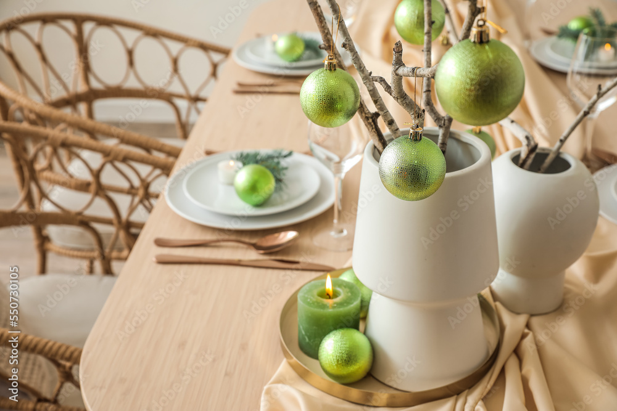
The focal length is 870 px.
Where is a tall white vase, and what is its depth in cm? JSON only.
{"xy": [427, 268], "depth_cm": 90.4}
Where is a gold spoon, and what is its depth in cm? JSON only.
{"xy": [256, 246], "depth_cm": 121.1}
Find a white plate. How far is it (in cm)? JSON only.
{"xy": [246, 219], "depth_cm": 127.0}
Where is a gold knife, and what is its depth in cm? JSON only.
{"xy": [244, 262], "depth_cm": 118.8}
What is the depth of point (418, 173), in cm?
79.8
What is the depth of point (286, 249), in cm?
122.1
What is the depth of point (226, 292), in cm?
113.7
